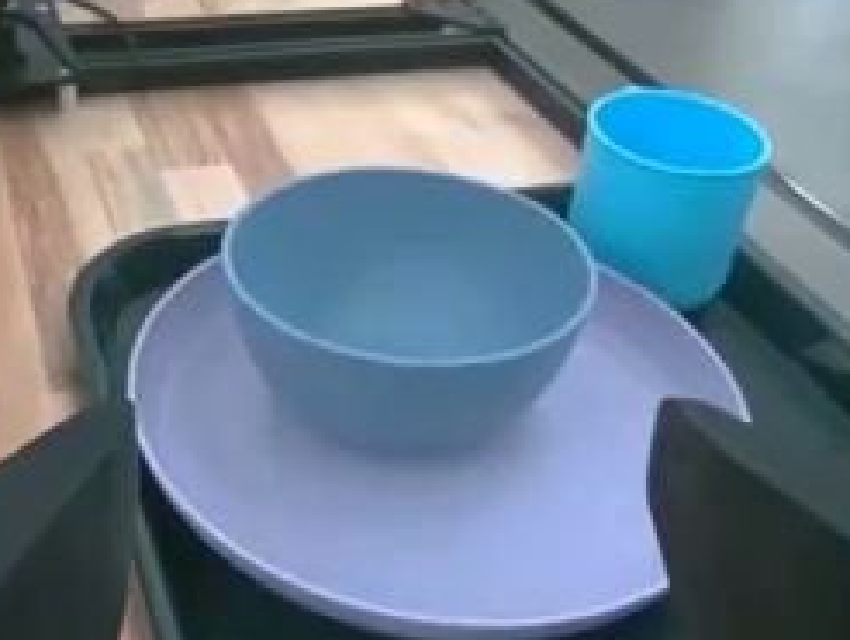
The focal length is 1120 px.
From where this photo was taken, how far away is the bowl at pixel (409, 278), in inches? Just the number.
20.2
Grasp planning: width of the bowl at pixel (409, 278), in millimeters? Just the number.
140
